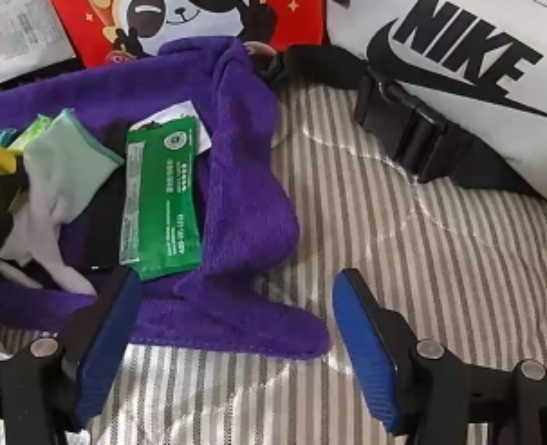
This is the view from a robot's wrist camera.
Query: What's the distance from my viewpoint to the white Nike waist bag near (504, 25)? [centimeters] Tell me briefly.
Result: About 15.7 cm from the camera.
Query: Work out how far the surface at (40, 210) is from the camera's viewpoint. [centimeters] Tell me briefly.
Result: It's about 21.0 cm away.
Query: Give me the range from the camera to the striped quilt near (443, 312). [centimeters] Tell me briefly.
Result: Depth: 18.9 cm.
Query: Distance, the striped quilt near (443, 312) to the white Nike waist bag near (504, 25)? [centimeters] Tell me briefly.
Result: Somewhere around 16.1 cm.
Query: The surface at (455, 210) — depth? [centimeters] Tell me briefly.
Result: It's roughly 22.0 cm from the lens.
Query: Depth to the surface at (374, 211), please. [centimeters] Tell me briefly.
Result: Depth: 22.7 cm.
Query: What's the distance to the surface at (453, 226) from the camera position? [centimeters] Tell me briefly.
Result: 21.4 cm, roughly.
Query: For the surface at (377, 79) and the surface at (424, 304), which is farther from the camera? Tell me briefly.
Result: It would be the surface at (377, 79).
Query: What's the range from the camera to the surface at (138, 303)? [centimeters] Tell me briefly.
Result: It's 10.8 cm away.
